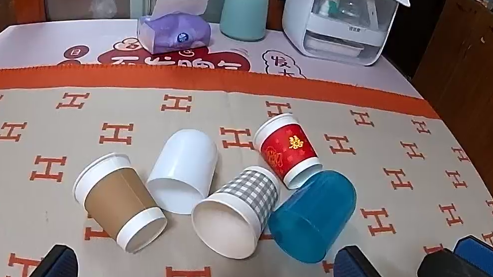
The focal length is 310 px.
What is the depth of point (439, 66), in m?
1.630
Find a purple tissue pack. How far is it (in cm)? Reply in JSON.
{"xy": [173, 34], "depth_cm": 58.3}
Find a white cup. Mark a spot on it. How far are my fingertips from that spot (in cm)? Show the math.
Where the fingertips would meet: pixel (201, 242), depth ≈ 13.1 cm
White cup: pixel (185, 167), depth ≈ 31.8 cm
Forward = object depth - fingertip depth = 31.8 - 13.1 = 18.7 cm
Right of the fingertips ≈ -1.6 cm
Down from the fingertips ≈ -2.9 cm
Distance = sqrt(forward^2 + right^2 + down^2) = sqrt(18.7^2 + (-1.6)^2 + (-2.9)^2) = 19.0 cm
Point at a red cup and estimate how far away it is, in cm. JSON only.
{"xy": [286, 148], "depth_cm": 36.1}
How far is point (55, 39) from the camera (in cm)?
62.9
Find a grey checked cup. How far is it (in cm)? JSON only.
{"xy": [238, 213], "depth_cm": 26.8}
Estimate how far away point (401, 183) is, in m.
0.415
